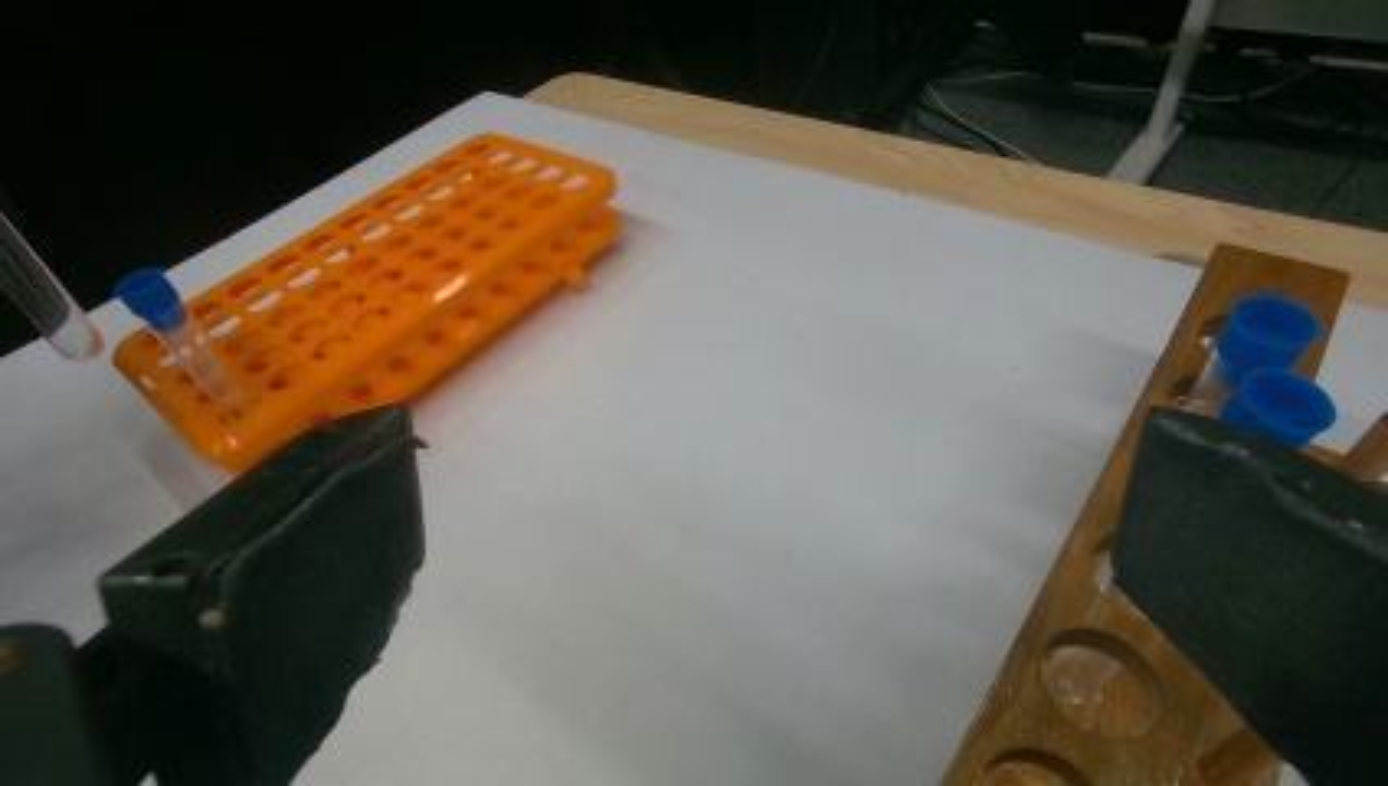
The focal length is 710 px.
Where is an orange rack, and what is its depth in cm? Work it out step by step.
Pixel: (394, 276)
Edge pixels: (171, 424), (610, 170)
Size in the image = √((610 - 171)² + (424 - 170)²) = 507 px
True size ≈ 24.3 cm
Depth = focal length × true size / size in the image = 710 × 24.3 / 507 = 34.0 cm
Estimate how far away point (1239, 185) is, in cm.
139.0
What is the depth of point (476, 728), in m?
0.241
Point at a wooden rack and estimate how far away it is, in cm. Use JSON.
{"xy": [1127, 656], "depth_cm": 14.8}
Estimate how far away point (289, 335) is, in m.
0.332
